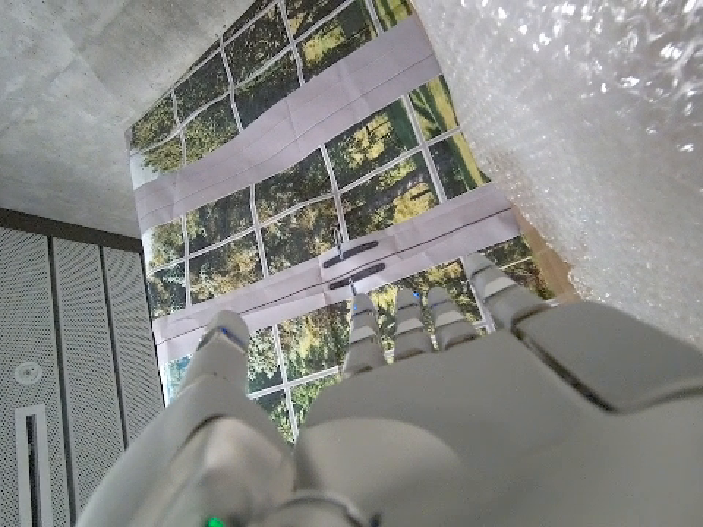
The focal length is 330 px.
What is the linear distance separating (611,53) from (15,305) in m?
1.696

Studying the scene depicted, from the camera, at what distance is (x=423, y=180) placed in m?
0.639

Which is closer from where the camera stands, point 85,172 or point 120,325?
point 85,172

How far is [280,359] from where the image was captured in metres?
0.655

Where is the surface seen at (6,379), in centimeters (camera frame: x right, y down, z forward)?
(-115.9, 36.0, 106.0)

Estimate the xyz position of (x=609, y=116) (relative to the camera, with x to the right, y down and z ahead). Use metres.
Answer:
(0.112, -0.059, 0.147)

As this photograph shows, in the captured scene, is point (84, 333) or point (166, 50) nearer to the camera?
point (166, 50)

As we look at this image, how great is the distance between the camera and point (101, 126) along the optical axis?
109.1cm

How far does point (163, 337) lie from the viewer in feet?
2.408

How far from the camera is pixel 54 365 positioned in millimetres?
1192

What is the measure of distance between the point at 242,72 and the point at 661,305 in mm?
959

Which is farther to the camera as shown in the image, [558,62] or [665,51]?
[558,62]

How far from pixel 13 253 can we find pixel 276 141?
1212mm

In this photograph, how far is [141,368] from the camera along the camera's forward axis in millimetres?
1471

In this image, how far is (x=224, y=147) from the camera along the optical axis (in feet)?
2.822

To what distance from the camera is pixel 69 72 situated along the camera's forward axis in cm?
91.8

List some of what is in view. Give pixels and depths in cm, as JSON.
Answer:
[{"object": "bubble wrap", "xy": [645, 174], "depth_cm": 15.6}]

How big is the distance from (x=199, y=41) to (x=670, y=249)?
115.9 centimetres
